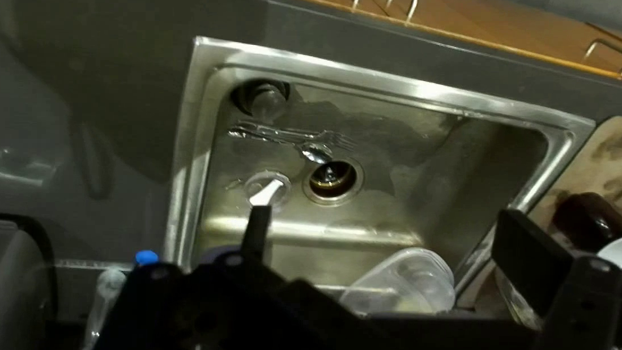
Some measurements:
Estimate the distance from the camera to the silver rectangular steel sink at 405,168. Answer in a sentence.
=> The distance between the lens and the silver rectangular steel sink at 405,168 is 30.8 inches.
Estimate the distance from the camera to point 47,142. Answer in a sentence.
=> The distance between the lens and point 47,142 is 18.0 inches.
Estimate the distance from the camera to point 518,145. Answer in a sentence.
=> The distance between the lens and point 518,145 is 26.0 inches.
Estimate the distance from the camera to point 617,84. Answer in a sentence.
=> The distance between the lens and point 617,84 is 21.1 inches.
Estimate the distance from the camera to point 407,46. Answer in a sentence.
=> The distance between the lens and point 407,46 is 17.6 inches.
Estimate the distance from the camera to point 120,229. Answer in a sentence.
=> The distance between the lens and point 120,229 is 22.0 inches.
